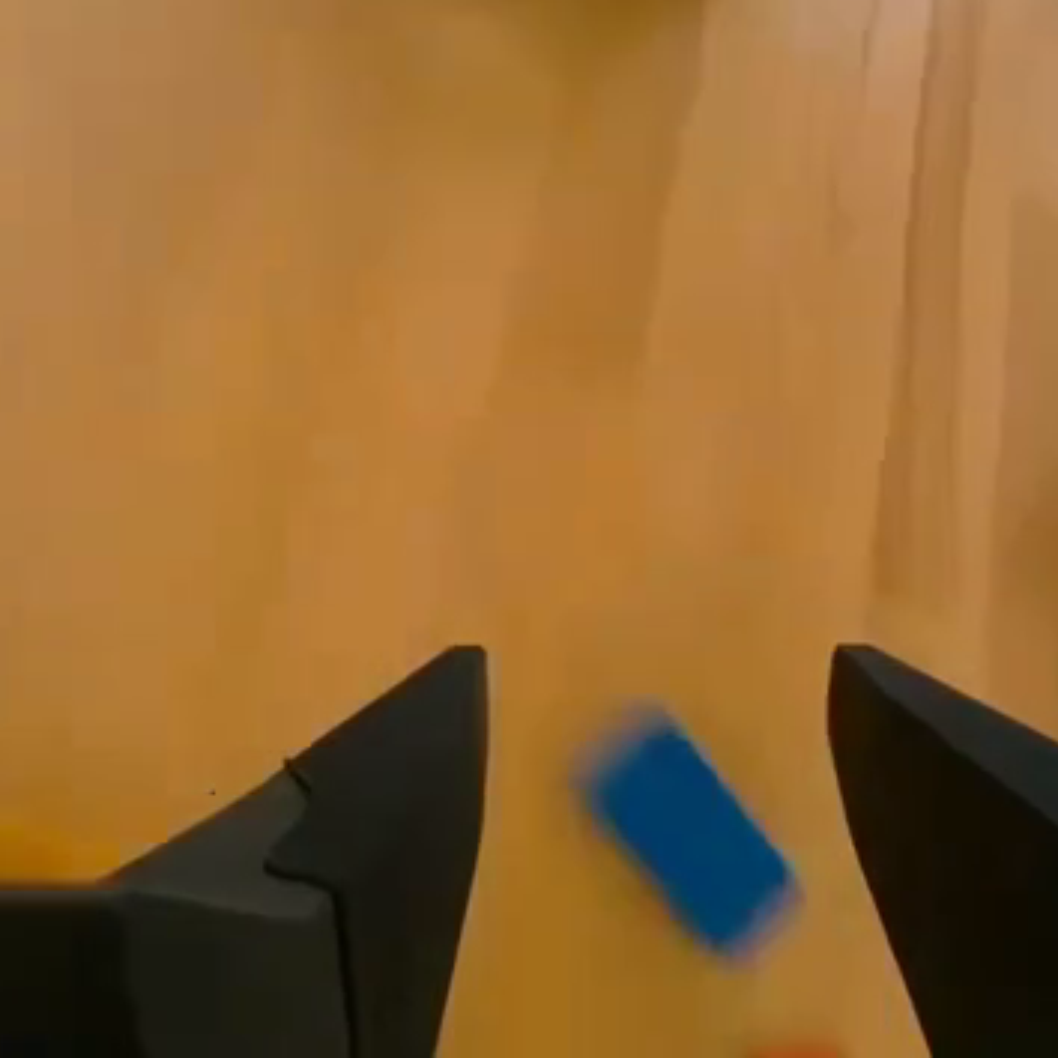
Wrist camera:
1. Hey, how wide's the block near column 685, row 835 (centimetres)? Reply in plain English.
My estimate is 3.6 cm.
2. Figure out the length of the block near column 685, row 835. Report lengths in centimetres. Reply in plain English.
7.4 cm or so.
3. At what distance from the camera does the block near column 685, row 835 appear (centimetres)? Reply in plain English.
The block near column 685, row 835 sits about 27.7 cm away.
